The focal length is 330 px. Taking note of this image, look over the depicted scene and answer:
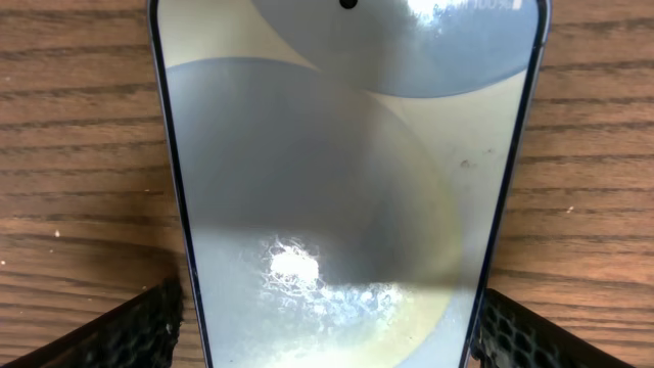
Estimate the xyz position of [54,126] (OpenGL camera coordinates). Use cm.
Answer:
(-6.5, 1.4, -7.8)

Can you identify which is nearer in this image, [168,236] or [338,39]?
[338,39]

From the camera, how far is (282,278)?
0.092m

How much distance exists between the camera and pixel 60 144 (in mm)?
79

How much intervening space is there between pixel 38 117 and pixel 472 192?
4.16 inches

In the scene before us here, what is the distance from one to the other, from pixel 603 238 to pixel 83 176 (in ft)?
0.453

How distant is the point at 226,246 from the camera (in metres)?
0.088

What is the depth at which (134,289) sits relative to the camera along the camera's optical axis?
96mm

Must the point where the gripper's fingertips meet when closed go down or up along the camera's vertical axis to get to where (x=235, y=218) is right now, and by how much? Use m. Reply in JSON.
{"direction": "up", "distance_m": 0.025}

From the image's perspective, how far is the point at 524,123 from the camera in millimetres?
77

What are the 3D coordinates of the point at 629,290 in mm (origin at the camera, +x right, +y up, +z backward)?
(89, -31, -97)

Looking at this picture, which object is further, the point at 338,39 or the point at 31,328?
the point at 31,328

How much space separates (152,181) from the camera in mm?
83

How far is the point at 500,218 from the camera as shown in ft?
0.285

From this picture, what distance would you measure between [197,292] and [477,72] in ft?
0.303

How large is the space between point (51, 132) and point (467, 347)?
0.421ft

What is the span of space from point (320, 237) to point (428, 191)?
0.030 meters

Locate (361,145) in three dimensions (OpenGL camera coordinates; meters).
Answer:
(0.008, 0.009, -0.078)

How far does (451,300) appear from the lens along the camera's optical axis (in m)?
0.095

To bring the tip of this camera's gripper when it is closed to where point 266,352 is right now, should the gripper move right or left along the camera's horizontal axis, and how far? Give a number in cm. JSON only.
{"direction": "left", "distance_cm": 1.8}

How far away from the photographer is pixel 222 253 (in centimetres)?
8.9

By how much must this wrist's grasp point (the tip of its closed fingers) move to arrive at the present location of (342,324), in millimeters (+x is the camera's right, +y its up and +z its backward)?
(5, -7, -2)

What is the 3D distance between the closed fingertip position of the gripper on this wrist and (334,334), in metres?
0.012

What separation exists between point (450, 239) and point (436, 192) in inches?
0.57
